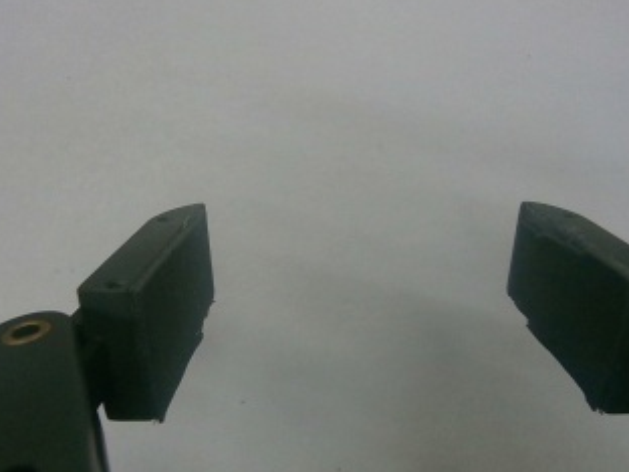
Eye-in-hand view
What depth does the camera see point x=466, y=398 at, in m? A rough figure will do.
Roughly 0.12 metres.

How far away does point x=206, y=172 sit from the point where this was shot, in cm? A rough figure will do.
It's 15 centimetres away.

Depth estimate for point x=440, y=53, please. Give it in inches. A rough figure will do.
Around 7 inches.

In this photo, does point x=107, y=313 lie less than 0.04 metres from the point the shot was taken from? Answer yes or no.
No.

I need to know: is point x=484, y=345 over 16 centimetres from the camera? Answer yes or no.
No.

